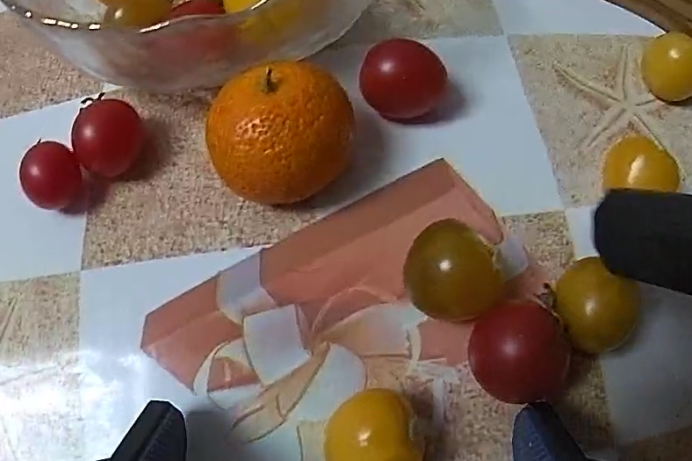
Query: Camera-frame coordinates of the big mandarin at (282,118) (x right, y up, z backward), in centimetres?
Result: (-1.5, 3.3, -11.8)
